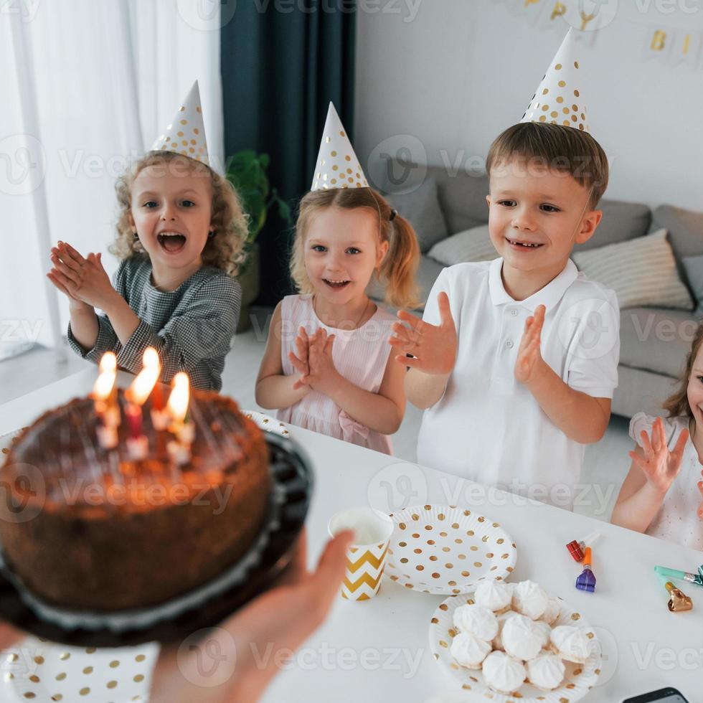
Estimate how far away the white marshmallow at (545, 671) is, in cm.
82.0
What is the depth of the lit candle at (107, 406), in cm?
52.1
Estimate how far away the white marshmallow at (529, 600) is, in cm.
89.9
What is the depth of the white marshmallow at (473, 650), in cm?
84.1
